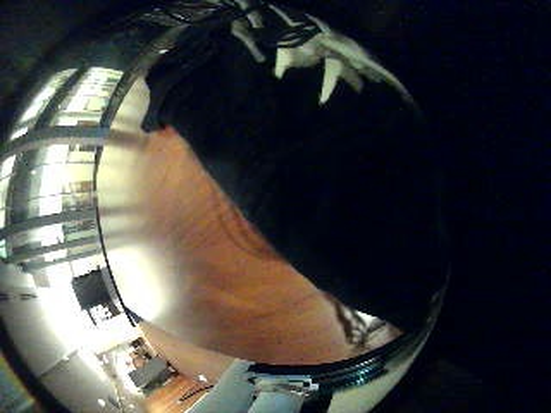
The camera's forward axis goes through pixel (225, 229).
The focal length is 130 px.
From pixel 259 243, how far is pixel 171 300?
0.416 ft

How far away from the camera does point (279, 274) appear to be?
2.50 inches

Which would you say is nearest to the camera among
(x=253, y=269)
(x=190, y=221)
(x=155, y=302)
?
(x=253, y=269)

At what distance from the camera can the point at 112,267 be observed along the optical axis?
347mm

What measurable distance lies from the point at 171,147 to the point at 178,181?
0.115ft

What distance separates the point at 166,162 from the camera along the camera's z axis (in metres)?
0.10

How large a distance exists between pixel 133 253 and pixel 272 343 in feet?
0.70

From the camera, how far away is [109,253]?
1.134ft

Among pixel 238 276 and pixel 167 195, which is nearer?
pixel 238 276

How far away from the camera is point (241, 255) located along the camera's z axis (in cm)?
7.4

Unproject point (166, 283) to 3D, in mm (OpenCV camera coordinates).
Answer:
(-65, 60, 130)

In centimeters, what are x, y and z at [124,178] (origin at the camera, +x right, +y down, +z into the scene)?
(-15.9, -8.1, 16.5)

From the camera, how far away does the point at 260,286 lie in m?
0.07

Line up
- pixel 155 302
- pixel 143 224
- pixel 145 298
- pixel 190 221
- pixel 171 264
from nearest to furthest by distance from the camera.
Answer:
pixel 190 221 → pixel 171 264 → pixel 143 224 → pixel 155 302 → pixel 145 298

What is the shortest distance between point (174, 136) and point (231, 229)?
9.4 cm

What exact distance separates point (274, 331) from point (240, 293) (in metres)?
0.04

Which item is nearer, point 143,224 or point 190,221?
point 190,221

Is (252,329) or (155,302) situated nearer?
(252,329)

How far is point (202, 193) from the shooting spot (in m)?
0.08

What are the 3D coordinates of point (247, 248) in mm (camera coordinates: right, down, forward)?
(13, 11, 72)

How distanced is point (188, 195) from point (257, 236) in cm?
5.7

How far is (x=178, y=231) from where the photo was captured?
0.10 meters

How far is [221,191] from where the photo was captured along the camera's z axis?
7.5 centimetres
